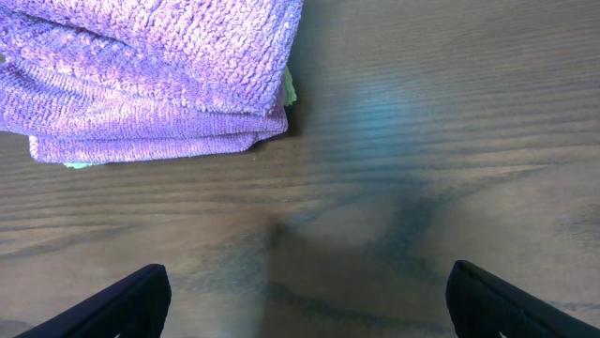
Q: What's the depth of point column 517, row 115 in this frame?
A: 19.3 cm
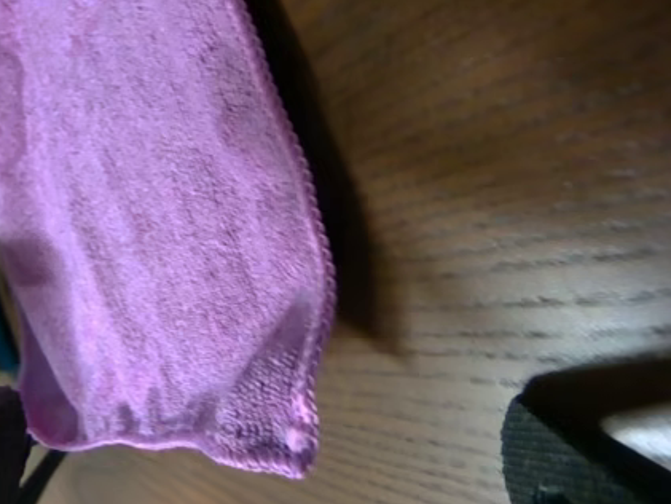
Q: What's the depth of point column 657, row 345 in this frame?
A: 8.3 cm
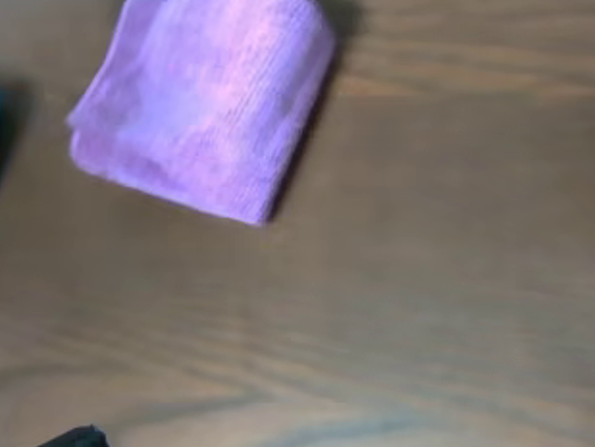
Q: What's the depth of point column 484, row 442 in this frame?
A: 28.1 cm
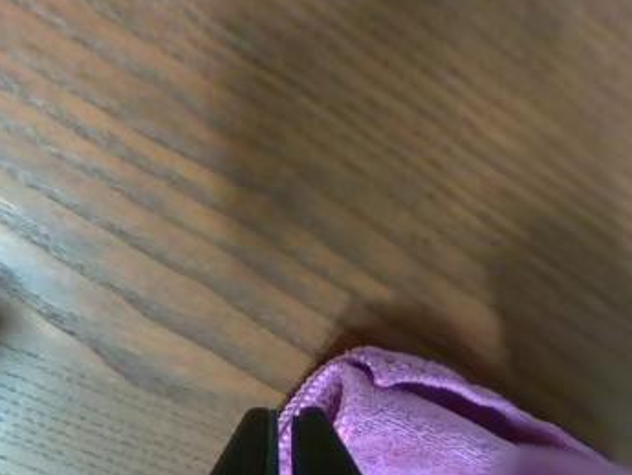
Q: What's the depth of point column 8, row 158 in this frame?
A: 15.8 cm
